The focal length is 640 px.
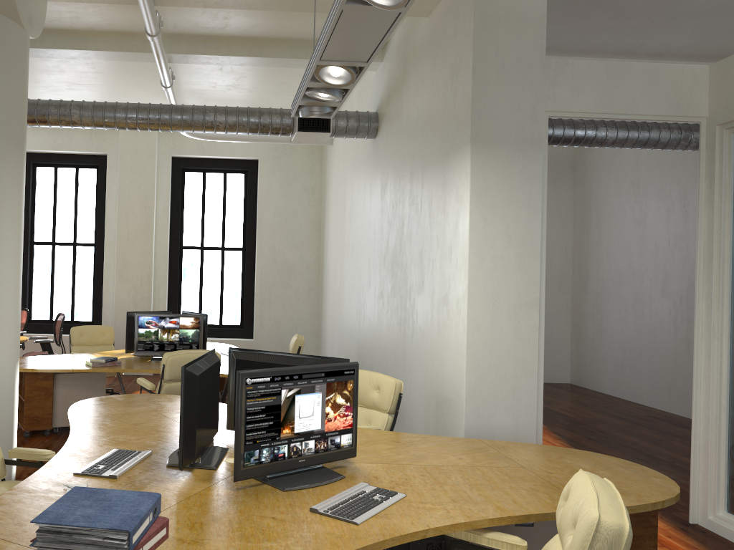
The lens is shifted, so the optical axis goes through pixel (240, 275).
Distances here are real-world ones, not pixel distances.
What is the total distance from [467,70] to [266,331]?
24.1ft

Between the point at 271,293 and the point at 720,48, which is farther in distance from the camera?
the point at 271,293

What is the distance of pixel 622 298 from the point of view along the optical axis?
10243 millimetres

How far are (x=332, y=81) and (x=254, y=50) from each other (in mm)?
3962

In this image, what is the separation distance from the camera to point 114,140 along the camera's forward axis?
11.5m

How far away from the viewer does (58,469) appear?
3.17m

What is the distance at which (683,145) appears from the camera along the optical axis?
25.1 feet

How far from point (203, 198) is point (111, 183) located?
1.70m

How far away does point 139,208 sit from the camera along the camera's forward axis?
11244 millimetres

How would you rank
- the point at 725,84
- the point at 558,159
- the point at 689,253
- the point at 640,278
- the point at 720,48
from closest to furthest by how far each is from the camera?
the point at 725,84
the point at 720,48
the point at 689,253
the point at 640,278
the point at 558,159

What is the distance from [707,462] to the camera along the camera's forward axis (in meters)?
4.63

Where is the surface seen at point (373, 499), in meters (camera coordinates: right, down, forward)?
(0.59, 1.00, 2.82)

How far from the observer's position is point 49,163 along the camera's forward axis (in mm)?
11714

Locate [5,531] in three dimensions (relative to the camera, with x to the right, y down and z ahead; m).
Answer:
(-0.88, 0.96, 2.39)

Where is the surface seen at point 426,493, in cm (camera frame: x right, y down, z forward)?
(87, 102, 297)

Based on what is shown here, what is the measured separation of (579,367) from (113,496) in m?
11.4

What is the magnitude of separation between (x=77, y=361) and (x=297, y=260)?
17.6 feet

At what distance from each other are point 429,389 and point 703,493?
204cm

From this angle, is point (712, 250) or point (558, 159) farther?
point (558, 159)

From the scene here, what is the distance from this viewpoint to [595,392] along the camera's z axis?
1077 cm

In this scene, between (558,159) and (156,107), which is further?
(558,159)

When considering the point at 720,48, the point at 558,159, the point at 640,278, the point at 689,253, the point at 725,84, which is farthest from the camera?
the point at 558,159

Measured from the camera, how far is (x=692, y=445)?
4716 mm
